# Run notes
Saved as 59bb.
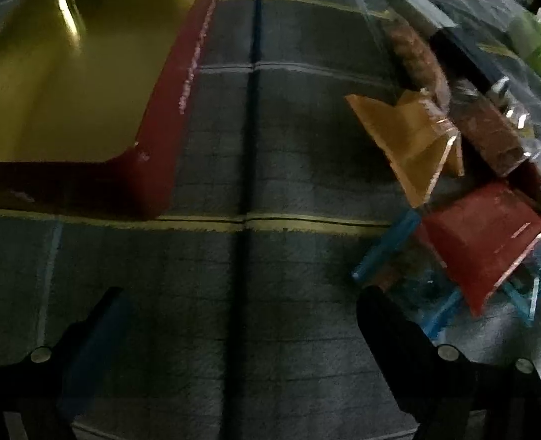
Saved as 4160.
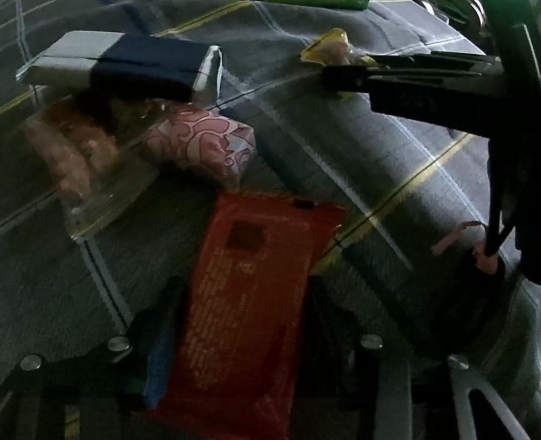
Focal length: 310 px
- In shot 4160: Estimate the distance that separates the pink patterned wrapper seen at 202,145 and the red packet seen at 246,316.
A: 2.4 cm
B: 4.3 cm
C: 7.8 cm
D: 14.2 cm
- C
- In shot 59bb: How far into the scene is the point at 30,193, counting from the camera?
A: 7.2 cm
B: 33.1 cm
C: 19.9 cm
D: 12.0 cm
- D
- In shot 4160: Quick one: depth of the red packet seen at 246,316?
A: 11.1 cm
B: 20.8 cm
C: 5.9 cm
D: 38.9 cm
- A
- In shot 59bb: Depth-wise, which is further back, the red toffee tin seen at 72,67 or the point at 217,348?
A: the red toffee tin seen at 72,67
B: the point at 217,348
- A
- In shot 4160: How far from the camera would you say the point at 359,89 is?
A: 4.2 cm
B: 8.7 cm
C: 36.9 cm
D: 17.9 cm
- D
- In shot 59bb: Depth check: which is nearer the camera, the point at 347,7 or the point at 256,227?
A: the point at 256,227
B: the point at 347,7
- A
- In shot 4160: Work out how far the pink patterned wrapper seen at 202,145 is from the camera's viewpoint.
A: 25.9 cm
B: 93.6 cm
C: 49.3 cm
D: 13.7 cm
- D
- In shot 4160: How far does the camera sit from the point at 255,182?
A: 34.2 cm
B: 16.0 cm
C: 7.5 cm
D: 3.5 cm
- B
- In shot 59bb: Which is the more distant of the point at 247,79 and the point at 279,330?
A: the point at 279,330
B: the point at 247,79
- B
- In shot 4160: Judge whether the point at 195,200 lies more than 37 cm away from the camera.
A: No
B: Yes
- A
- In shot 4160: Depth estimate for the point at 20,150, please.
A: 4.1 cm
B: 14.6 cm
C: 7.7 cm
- B
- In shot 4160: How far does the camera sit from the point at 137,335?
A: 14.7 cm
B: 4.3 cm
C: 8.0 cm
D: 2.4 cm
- C
